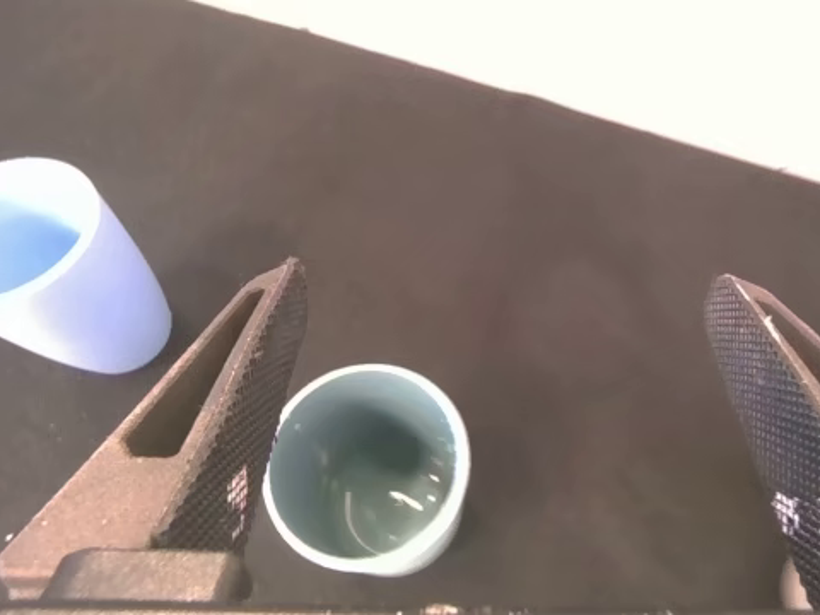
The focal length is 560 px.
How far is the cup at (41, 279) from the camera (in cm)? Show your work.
True size ≈ 8.2 cm
Edge pixels: (12, 342), (88, 180)
Apparent size = √((88 − 12)² + (342 − 180)²) = 179 px
Distance from the camera = focal length × true size ÷ apparent size = 560 × 8.2 ÷ 179 = 25.7 cm
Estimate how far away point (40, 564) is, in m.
0.068
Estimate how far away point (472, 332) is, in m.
0.330
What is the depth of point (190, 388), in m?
0.096
